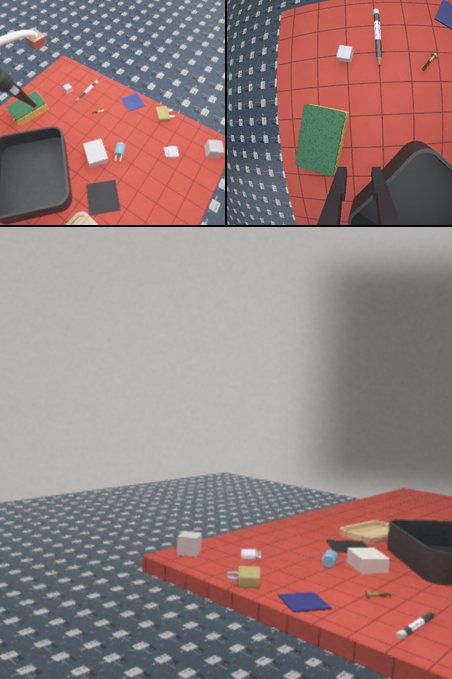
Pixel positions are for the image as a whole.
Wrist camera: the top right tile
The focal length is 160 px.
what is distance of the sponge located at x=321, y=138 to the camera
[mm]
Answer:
227
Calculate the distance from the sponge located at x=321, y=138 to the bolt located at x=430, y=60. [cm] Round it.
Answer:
20
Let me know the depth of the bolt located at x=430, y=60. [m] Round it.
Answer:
0.22
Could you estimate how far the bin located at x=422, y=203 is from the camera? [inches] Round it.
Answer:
9
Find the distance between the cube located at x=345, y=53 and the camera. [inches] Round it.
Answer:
9
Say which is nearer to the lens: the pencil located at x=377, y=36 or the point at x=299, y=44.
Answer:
pencil located at x=377, y=36
